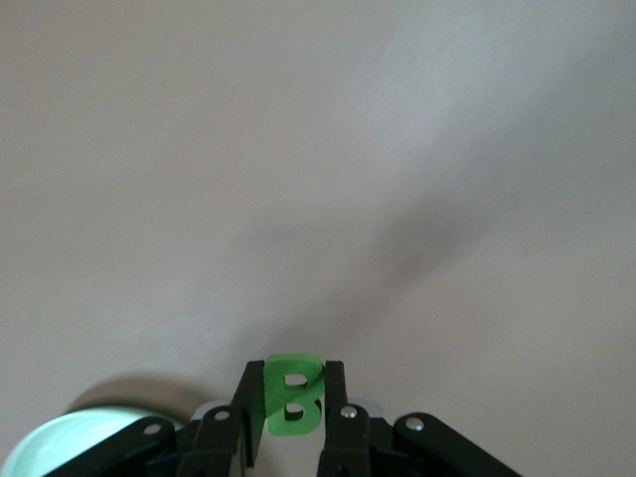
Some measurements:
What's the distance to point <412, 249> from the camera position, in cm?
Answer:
23.5 centimetres.
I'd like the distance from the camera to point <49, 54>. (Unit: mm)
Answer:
251 millimetres.
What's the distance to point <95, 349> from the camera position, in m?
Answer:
0.281 metres.
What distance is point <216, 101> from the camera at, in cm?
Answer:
23.9 centimetres.
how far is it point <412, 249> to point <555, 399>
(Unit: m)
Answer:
0.129 metres.
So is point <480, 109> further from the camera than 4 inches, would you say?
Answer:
Yes.
